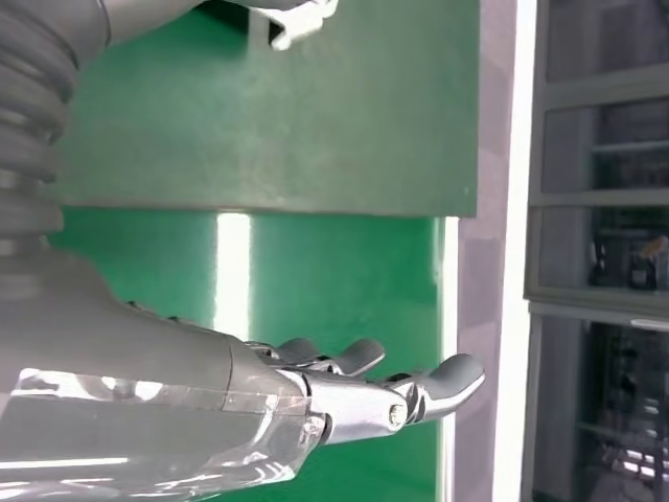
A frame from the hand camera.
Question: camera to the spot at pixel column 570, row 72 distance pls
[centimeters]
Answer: around 252.9 centimeters

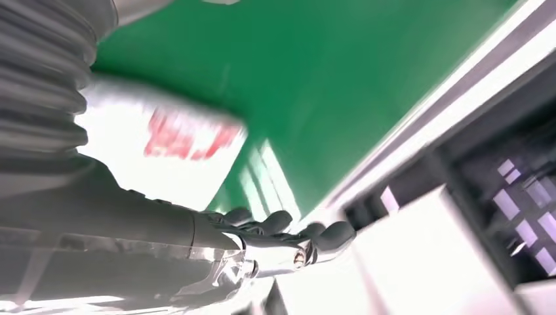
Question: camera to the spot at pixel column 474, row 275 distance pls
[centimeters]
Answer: around 256.8 centimeters

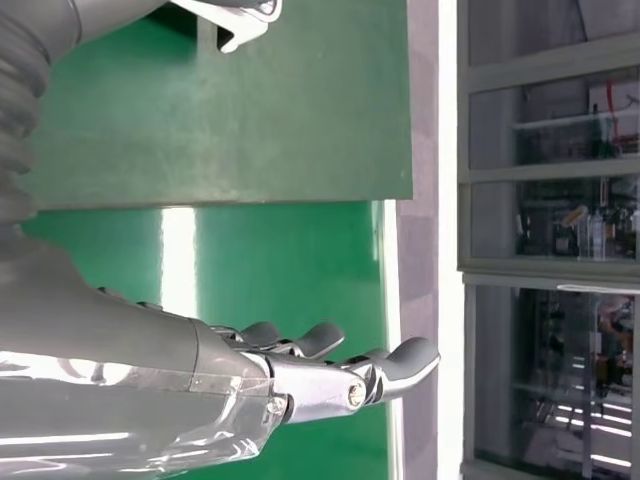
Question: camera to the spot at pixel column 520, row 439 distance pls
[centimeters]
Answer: around 290.7 centimeters

